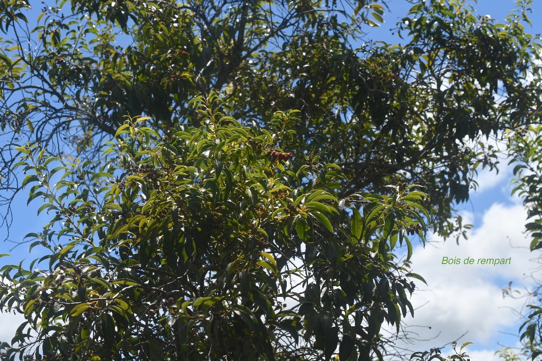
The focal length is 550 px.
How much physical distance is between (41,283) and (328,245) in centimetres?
123

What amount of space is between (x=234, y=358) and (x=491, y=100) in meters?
3.51

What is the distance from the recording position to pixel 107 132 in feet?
15.5

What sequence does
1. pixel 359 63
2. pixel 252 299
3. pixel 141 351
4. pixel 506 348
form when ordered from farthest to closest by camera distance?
pixel 506 348, pixel 359 63, pixel 141 351, pixel 252 299

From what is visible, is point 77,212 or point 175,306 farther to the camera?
point 77,212

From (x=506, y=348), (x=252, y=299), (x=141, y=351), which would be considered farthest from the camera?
(x=506, y=348)

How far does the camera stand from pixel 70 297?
2.21 meters

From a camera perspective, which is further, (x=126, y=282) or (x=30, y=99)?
(x=30, y=99)

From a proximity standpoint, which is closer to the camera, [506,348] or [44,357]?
[44,357]

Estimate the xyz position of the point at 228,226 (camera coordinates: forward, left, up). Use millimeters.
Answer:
(2451, 188, -206)

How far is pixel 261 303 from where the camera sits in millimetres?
2059

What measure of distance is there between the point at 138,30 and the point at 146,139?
2500 mm

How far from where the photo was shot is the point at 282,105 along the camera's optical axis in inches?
194

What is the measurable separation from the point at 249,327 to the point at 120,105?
2333mm

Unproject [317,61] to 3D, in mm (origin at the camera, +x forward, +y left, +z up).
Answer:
(4648, -391, 1006)

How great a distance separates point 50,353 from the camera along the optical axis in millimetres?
2311

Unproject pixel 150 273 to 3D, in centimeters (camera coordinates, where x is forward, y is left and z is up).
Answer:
(263, 58, -45)

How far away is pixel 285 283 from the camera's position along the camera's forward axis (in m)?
2.56

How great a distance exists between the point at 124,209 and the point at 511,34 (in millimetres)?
3913

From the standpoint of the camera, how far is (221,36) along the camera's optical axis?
510 cm

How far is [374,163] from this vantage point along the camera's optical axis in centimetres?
473

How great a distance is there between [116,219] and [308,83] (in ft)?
8.33

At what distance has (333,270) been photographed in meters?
2.49
